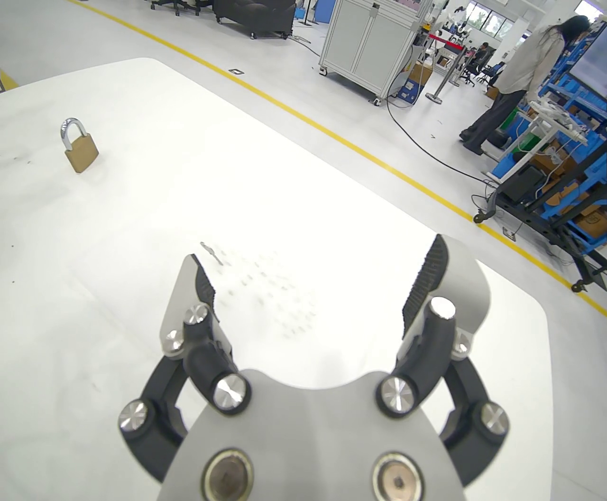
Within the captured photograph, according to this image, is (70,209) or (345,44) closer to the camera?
(70,209)

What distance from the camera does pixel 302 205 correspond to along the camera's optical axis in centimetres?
35.6

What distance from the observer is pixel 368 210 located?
39.3 cm

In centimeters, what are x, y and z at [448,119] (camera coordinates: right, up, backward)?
(210.3, 172.0, -327.1)

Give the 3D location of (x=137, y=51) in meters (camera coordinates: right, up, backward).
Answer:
(-1.647, 1.775, -2.007)

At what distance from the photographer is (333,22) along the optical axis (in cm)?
248.1

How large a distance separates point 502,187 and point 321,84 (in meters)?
2.20

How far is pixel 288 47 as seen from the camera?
3.28m

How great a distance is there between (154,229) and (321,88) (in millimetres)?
2886

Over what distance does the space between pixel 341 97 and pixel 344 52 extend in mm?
602

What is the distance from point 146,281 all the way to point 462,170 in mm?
2814

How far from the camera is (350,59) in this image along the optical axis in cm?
262.8

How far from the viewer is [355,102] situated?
102.43 inches

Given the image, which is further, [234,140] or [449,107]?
[449,107]

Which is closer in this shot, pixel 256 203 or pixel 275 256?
pixel 275 256

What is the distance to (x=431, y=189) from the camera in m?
1.88

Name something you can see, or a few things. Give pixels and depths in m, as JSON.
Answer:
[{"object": "thin key", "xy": [211, 253], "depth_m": 0.267}]

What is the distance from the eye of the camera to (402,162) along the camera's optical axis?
2.03m
